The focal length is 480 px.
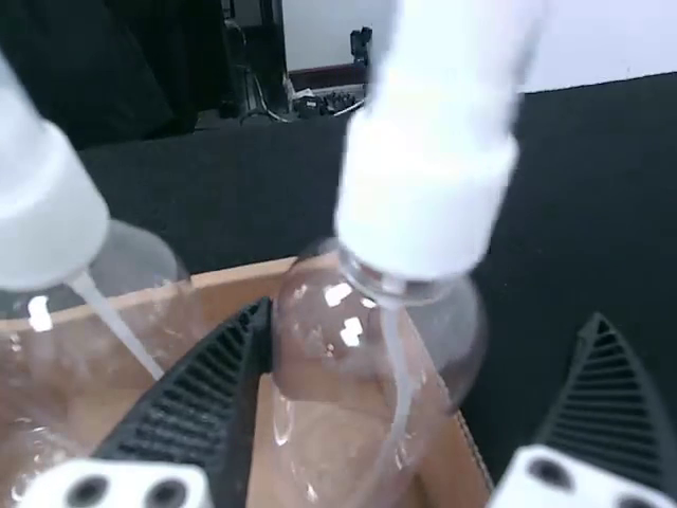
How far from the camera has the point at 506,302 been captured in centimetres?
19.5

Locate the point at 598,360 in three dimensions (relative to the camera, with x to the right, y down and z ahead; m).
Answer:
(0.052, 0.022, 0.095)

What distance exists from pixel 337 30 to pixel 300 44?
0.137 meters

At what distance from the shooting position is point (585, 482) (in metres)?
0.070

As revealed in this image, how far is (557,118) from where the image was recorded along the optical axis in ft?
0.893

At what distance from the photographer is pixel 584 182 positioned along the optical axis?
0.238 meters

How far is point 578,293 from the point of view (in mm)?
196

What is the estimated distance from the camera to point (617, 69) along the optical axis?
518mm

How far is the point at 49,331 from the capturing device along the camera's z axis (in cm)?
8.5

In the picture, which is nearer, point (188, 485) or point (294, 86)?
point (188, 485)

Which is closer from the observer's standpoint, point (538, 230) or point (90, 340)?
point (90, 340)

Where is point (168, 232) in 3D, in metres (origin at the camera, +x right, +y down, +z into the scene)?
(-0.077, -0.008, 0.228)

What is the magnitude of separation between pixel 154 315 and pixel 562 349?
0.150 meters

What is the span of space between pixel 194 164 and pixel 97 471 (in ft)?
0.663

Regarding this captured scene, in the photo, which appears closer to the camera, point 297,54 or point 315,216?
point 315,216

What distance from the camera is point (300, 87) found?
166.0 centimetres
